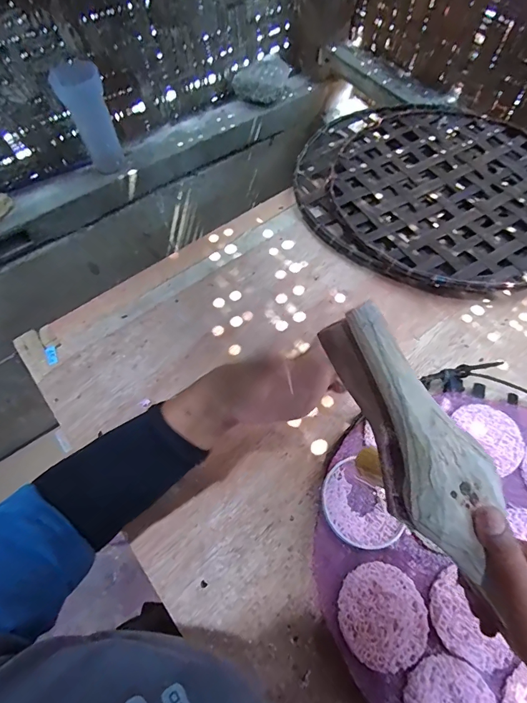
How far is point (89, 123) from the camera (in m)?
0.667
